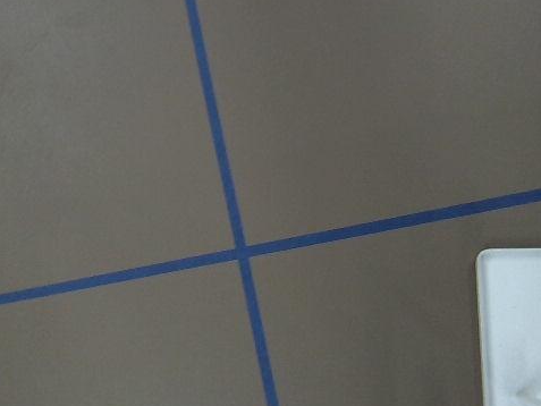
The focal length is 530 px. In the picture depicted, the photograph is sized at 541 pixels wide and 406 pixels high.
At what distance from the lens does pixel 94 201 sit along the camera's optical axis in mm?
444

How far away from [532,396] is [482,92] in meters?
0.23

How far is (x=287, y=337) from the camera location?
0.43 m

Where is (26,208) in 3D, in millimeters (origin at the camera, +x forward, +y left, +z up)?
(449, 210, -4)

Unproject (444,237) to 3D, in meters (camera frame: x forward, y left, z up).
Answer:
(0.419, -0.136, -0.027)

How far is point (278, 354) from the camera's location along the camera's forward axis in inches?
16.86

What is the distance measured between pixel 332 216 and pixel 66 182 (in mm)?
227

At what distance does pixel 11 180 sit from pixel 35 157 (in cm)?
3.0

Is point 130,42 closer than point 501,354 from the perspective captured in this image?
No

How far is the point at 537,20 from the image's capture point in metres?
0.42

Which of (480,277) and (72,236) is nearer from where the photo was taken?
(480,277)

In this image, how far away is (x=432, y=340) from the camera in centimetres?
41.9

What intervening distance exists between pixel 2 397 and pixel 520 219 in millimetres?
454

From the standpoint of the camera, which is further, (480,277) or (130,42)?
(130,42)

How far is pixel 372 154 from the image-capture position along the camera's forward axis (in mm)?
425

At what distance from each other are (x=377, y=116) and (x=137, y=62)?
20.4cm

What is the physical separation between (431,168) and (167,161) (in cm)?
21.4

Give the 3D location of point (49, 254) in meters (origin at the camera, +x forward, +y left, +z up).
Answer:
(0.447, 0.190, -0.044)

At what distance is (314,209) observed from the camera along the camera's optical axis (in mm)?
428

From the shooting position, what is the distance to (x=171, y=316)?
0.44m

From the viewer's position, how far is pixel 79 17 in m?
0.45
